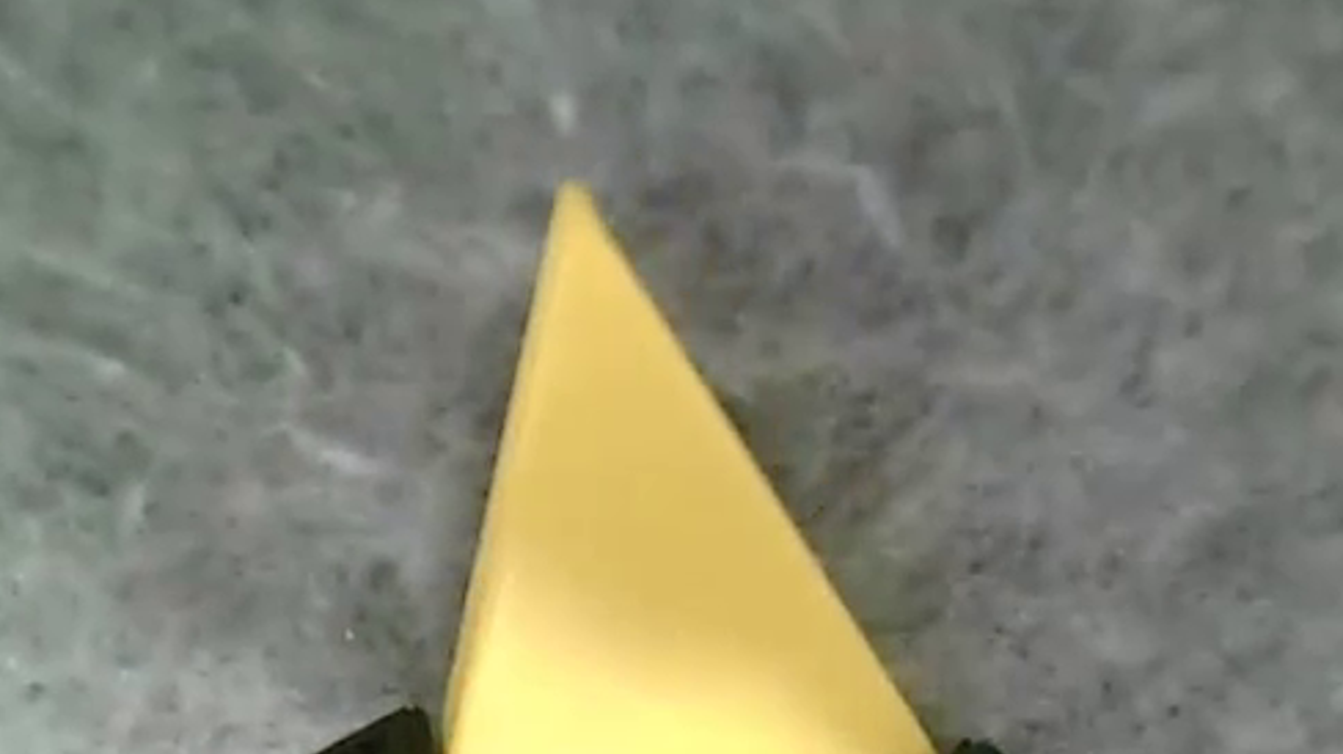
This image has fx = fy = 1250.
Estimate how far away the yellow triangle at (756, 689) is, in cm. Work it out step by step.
True size ≈ 4.3 cm
Endpoints: (464, 627), (919, 724)
Size in pixels = √((919 − 464)² + (724 − 627)²) = 465 px
Distance from the camera = focal length × true size / size in pixels = 1250 × 4.3 / 465 = 11.6 cm
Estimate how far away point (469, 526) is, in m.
0.11
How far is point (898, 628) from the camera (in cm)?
11.6
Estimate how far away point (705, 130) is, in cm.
9.6
